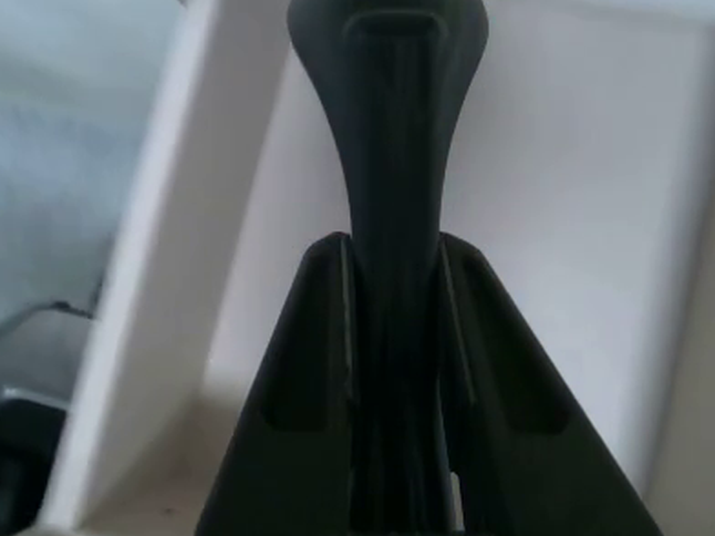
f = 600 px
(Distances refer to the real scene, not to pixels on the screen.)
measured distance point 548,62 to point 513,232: 5.0 inches
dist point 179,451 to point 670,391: 13.7 inches
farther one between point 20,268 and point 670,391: Point 20,268
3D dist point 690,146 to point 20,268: 36.0 inches
